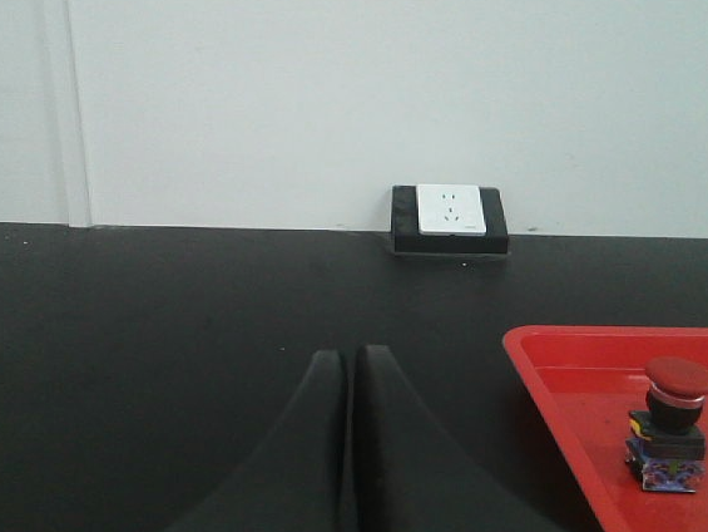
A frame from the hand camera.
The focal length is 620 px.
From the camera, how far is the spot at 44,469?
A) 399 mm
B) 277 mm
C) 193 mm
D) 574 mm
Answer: A
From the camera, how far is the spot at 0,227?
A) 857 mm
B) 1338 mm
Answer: A
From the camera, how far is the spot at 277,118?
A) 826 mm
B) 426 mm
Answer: A
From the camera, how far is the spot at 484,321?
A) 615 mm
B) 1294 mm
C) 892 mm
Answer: A
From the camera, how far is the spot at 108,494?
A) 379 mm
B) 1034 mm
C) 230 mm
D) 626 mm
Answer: A
